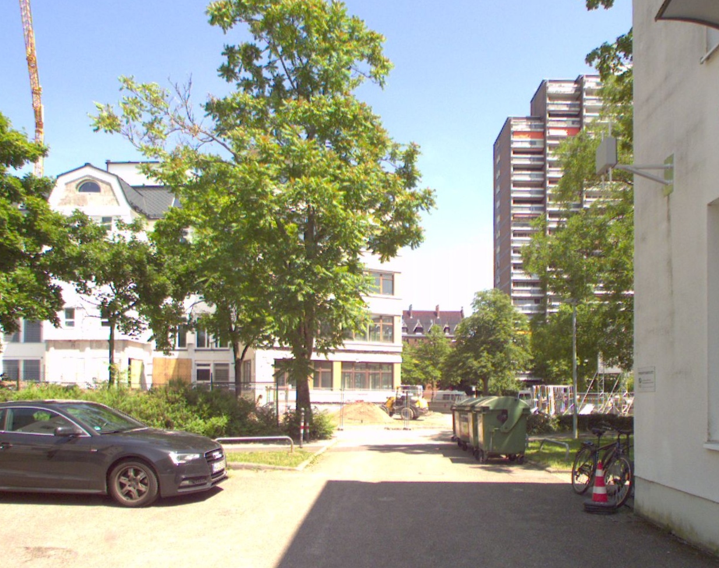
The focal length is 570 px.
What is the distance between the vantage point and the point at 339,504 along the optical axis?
7.20 metres

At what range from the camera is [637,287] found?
688 centimetres

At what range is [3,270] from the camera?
17.4m

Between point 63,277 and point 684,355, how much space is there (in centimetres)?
1612

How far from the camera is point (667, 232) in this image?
6.26 m

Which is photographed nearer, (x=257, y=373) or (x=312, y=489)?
(x=312, y=489)

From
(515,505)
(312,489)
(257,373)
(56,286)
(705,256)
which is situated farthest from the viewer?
(257,373)

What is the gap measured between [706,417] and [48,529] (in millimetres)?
6892

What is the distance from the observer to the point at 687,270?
18.9ft

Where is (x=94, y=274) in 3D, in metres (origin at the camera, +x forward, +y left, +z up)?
(16.72, 7.63, 0.20)

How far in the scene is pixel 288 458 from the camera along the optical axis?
1198cm

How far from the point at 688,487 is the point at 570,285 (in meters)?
16.1

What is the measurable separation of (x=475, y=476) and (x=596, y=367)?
3983 cm

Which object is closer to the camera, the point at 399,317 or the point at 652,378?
the point at 652,378

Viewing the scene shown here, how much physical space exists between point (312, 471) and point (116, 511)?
4.30 m

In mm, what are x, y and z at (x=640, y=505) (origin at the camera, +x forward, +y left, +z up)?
(6337, -3350, -2589)

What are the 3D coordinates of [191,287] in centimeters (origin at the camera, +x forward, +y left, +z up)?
(1852, 537, -19)

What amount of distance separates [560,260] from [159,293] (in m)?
12.9

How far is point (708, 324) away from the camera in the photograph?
5.39 meters

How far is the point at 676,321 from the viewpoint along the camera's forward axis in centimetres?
591

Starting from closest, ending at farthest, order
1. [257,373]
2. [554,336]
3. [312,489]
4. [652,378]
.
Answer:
[652,378] < [312,489] < [554,336] < [257,373]

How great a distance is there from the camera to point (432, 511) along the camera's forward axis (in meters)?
6.62

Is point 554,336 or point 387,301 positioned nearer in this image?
point 554,336
